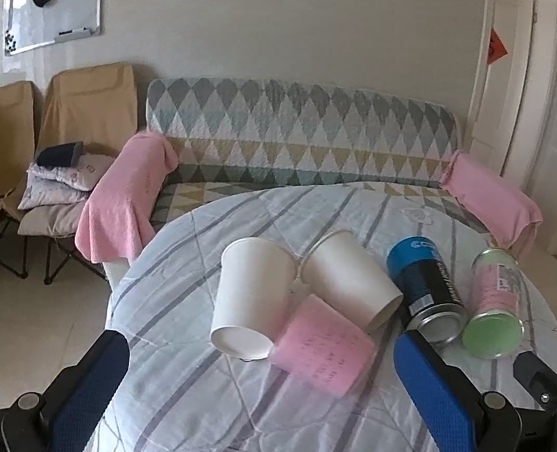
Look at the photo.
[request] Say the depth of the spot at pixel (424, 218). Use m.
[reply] about 0.485 metres
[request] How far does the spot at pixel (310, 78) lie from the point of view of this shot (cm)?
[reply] about 140.6 centimetres
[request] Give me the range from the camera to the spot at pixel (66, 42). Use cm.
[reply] about 106.9 centimetres
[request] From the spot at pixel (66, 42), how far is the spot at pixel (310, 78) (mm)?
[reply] about 1192 millimetres
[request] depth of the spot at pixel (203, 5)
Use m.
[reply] about 1.140 metres
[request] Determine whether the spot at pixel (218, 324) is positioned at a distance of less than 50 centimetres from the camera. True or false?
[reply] true
